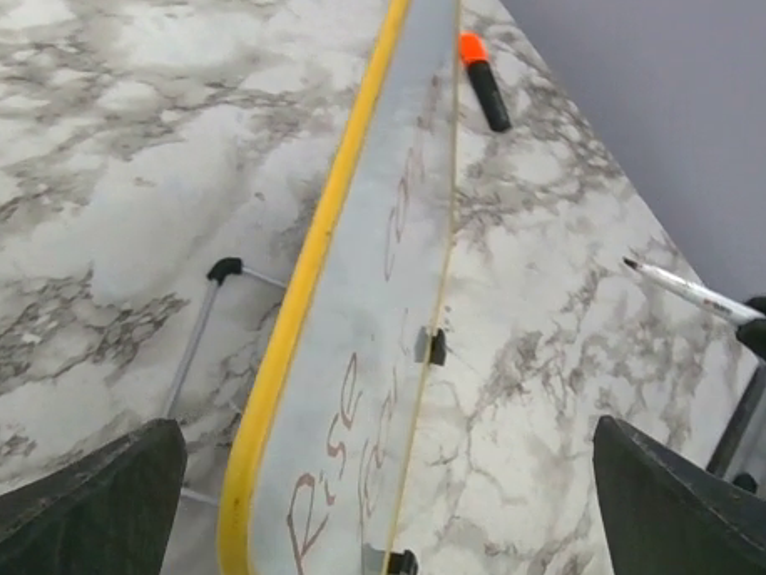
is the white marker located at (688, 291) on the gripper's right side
yes

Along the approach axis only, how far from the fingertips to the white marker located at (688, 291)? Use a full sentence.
The fingertips would draw even with the white marker located at (688, 291) after a forward move of 16.8 cm.

